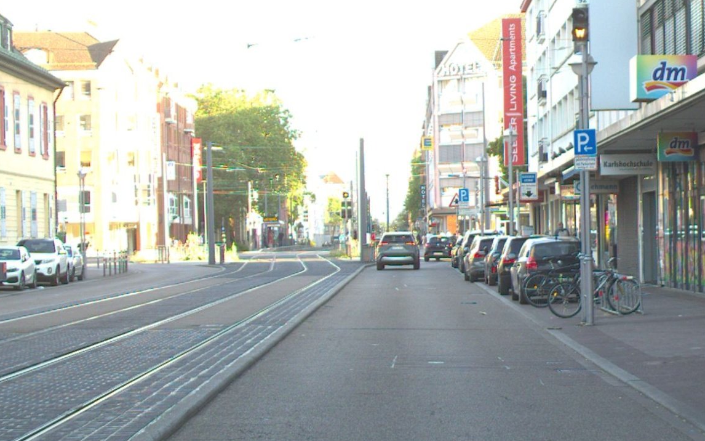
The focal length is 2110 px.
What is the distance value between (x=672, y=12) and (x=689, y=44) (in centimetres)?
537

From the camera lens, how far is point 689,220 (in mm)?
49961

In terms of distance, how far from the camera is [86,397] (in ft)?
61.5

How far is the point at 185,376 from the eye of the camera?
2100 cm

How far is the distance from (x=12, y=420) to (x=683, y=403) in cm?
590

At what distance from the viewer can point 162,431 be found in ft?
49.8

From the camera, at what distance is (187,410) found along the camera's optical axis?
16.9m

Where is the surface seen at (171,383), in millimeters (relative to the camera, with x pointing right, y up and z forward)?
(-1712, -1537, 20067)

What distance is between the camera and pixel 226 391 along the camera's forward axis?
19.2 m

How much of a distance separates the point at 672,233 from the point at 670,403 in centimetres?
3723

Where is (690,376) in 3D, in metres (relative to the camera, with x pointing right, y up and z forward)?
(3.55, -1.62, 21.98)

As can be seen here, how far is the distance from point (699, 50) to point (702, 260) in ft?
15.5

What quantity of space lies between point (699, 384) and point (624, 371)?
9.58 ft

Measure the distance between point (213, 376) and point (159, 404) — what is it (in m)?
3.24

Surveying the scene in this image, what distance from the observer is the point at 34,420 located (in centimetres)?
1640

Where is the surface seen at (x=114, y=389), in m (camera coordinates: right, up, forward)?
(-2.20, -1.55, 19.54)

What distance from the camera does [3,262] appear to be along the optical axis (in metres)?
69.7

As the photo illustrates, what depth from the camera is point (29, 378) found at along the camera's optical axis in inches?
842
